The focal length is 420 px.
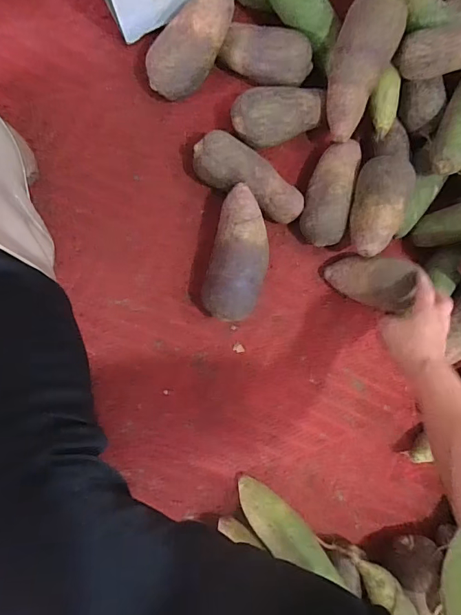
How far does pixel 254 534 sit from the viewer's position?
565mm

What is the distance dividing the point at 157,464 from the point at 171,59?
0.538 meters

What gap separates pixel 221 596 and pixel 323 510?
357 millimetres

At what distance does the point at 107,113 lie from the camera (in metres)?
0.581

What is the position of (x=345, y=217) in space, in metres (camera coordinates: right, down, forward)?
(0.158, -0.125, 0.578)

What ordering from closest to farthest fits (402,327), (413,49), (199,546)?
(199,546) < (402,327) < (413,49)

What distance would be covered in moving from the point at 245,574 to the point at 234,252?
34.9 cm

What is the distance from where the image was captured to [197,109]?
60.4 cm

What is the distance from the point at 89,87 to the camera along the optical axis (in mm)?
580

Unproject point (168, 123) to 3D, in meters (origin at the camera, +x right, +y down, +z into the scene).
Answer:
(-0.089, -0.263, 0.597)

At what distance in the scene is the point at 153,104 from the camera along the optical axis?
59.2 cm

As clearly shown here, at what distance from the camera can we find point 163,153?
59.6cm

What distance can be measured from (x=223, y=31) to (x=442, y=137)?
1.049 feet

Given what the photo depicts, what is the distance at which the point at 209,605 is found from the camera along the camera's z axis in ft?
1.000

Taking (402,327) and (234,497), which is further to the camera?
(234,497)

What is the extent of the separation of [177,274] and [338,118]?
0.305 m

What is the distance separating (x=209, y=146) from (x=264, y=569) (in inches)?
18.66

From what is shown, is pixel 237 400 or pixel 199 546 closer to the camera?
pixel 199 546

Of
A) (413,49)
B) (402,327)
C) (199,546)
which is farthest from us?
(413,49)

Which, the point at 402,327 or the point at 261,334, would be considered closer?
the point at 402,327

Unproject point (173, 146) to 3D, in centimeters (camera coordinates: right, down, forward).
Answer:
(-8.2, -23.0, 59.9)

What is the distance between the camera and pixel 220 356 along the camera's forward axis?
609mm

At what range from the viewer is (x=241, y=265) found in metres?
0.537
